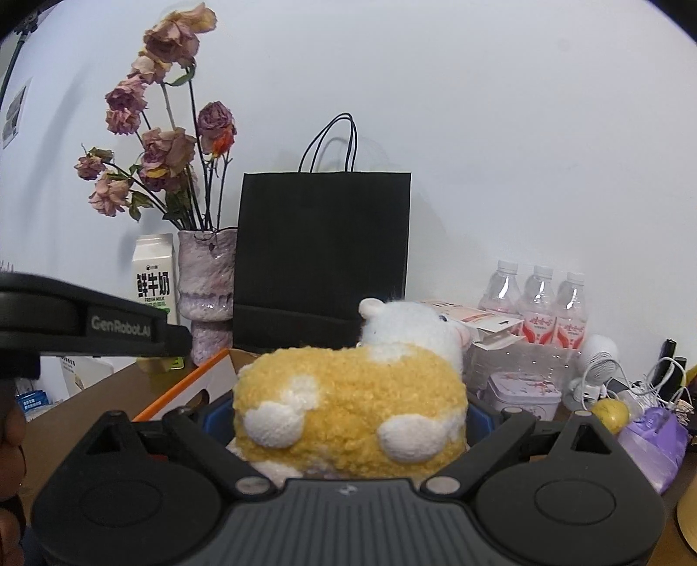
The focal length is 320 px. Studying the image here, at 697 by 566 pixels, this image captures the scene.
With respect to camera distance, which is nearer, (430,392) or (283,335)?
(430,392)

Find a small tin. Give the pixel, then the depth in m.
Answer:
(523, 392), 0.386 m

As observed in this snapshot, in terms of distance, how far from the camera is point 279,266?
45.2 centimetres

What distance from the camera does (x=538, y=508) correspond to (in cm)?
4.4

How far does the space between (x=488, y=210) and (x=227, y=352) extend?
1.499 ft

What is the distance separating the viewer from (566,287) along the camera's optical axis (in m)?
0.44

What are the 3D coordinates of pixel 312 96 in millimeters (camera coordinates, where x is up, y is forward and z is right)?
(389, 481, -64)

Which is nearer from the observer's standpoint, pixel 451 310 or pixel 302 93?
pixel 451 310

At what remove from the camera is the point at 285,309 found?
1.523 feet

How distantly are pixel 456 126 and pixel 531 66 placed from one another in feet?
0.67

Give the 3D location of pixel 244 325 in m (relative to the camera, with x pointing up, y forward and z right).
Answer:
(-0.017, 0.484, -0.162)

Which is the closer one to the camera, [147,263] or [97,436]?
[97,436]

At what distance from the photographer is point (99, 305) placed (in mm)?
79

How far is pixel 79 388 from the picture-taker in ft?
2.89

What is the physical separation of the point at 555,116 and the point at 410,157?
275 millimetres

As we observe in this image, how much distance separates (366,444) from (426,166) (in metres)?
0.48

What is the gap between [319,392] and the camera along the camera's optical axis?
0.10 m

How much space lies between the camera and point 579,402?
0.44 meters

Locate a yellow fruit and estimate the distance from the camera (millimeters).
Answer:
(610, 414), 320 millimeters
